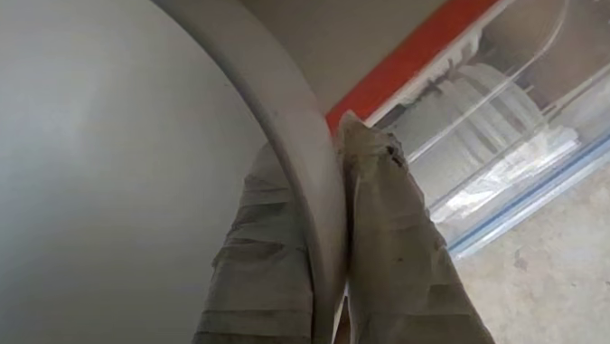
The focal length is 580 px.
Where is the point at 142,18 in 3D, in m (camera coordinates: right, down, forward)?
(-0.040, -0.038, 0.141)

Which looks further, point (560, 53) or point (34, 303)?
point (560, 53)

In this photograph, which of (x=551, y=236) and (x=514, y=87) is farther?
(x=551, y=236)

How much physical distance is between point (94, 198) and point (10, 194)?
0.022 metres

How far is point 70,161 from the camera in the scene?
15.9 cm

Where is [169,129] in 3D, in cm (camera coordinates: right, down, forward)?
(-3.7, -1.2, 15.5)

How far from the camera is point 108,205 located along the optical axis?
160mm

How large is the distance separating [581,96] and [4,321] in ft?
1.005

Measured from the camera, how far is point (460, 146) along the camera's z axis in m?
0.371

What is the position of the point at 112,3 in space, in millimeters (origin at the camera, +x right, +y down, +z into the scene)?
(-46, -40, 136)

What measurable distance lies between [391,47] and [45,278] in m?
0.117

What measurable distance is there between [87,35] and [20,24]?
1.6 cm

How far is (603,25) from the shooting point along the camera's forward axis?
1.061ft

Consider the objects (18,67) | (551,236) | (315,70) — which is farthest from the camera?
(551,236)

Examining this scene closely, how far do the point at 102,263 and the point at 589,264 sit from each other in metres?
0.601

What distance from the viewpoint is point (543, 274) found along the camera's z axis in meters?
0.655

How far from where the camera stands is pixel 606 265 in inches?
24.69

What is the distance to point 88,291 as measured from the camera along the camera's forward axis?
0.156 m

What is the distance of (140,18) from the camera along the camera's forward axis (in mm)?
141

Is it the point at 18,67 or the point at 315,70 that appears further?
the point at 315,70

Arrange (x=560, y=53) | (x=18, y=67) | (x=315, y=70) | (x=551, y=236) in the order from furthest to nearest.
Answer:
(x=551, y=236) > (x=560, y=53) > (x=315, y=70) > (x=18, y=67)

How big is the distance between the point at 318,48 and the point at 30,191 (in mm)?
93

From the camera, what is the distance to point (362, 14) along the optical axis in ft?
0.562
